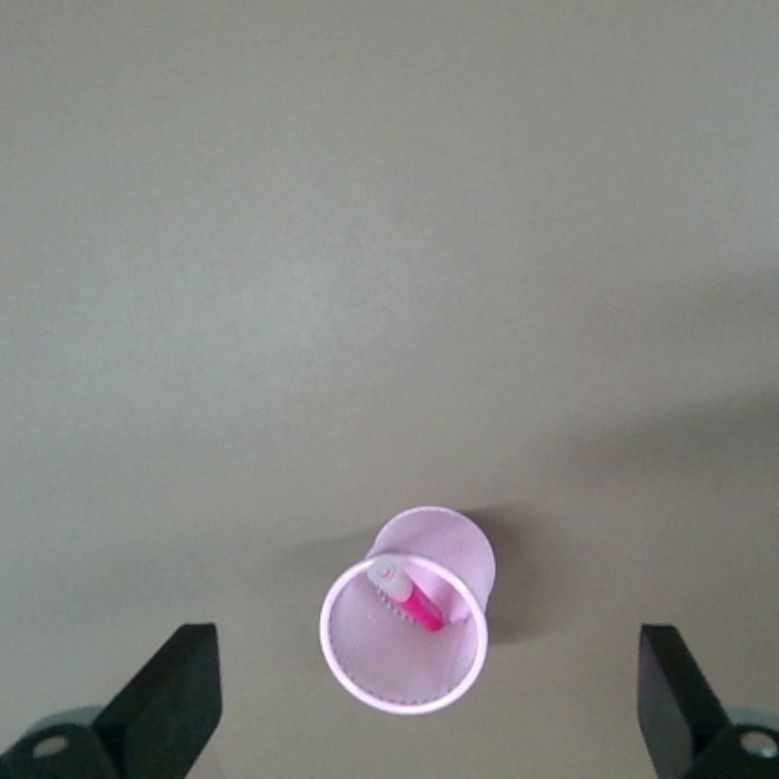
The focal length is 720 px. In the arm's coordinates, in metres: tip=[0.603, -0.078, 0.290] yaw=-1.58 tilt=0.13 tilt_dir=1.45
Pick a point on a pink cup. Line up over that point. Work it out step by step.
Pink cup: pixel (402, 667)
Spot straight below the gripper: (518, 461)
Gap right in the picture ≈ -0.066 m
Gap up in the picture ≈ -0.116 m
Picture right, in the arm's axes = (cos(yaw), sin(yaw)) = (cos(-1.58), sin(-1.58)) = (-0.009, -1.000)
Picture up, in the arm's axes = (-sin(yaw), cos(yaw)) = (1.000, -0.009)
Move = gap right * picture right + gap up * picture up = -0.066 * (-0.009, -1.000) + (-0.116) * (1.000, -0.009) = (-0.115, 0.067) m
Target = tip + move = (0.603, -0.078) + (-0.115, 0.067) = (0.488, -0.011) m
Distance to move = sqrt((-0.115)^2 + 0.067^2) = 0.133 m
Lined up to begin with (within 0.02 m)? 0.133 >= 0.02, so no
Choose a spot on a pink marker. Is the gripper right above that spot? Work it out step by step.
Pink marker: pixel (385, 573)
Spot straight below the gripper: (518, 461)
Gap right in the picture ≈ -0.060 m
Gap up in the picture ≈ -0.041 m
Picture right, in the arm's axes = (cos(yaw), sin(yaw)) = (cos(-1.58), sin(-1.58)) = (-0.009, -1.000)
Picture up, in the arm's axes = (-sin(yaw), cos(yaw)) = (1.000, -0.009)
Move = gap right * picture right + gap up * picture up = -0.060 * (-0.009, -1.000) + (-0.041) * (1.000, -0.009) = (-0.040, 0.060) m
Target = tip + move = (0.603, -0.078) + (-0.040, 0.060) = (0.563, -0.018) m
Distance to move = sqrt((-0.040)^2 + 0.060^2) = 0.072 m
Lined up (within 0.02 m)? 0.072 >= 0.02, so no
